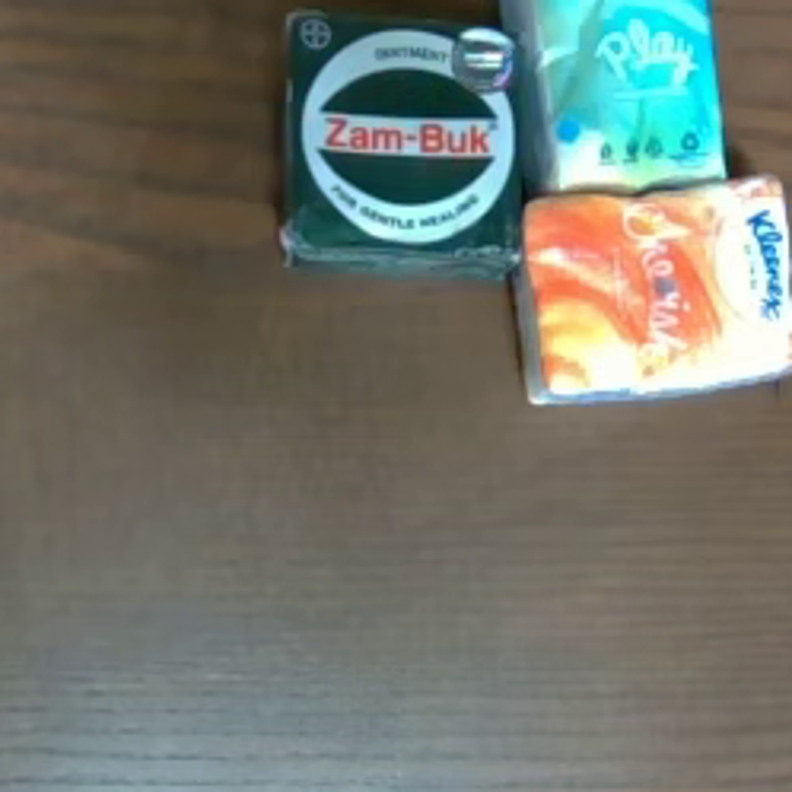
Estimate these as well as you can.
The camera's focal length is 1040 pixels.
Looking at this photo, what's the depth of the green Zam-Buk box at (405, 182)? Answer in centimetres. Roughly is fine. 27 centimetres
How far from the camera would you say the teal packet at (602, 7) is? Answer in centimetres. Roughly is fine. 27 centimetres
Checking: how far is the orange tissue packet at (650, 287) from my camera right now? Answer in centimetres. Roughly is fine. 27 centimetres
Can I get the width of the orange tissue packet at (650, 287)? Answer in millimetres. 73 millimetres
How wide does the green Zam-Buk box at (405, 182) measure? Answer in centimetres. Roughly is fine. 6 centimetres
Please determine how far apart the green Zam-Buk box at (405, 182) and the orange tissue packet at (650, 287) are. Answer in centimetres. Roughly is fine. 7 centimetres
